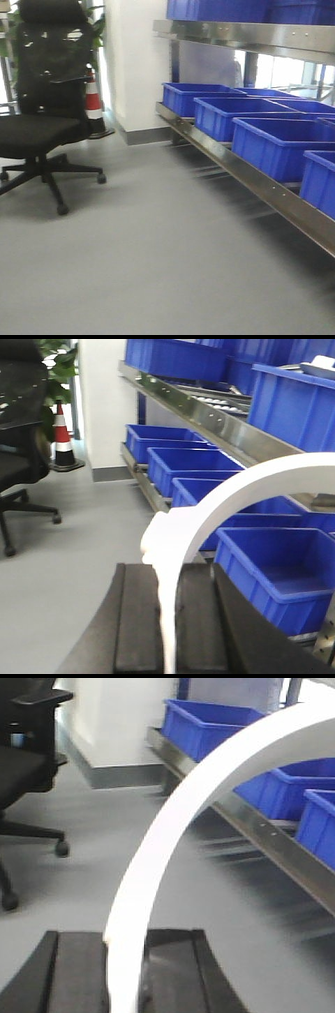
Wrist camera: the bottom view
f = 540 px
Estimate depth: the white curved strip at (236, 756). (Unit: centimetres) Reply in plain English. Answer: The white curved strip at (236, 756) lies at roughly 12.9 centimetres from the camera.
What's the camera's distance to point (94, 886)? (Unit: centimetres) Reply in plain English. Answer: The camera is separated from point (94, 886) by 186.1 centimetres.
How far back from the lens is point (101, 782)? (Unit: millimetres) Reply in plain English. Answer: Point (101, 782) lies at roughly 2540 millimetres from the camera.
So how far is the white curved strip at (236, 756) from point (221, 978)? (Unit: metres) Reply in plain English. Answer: A straight line from the white curved strip at (236, 756) to point (221, 978) would be 0.056 metres long.
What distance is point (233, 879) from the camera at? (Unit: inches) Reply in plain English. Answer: Measured from the camera, point (233, 879) is 80.9 inches away.
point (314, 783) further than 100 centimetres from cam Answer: Yes.
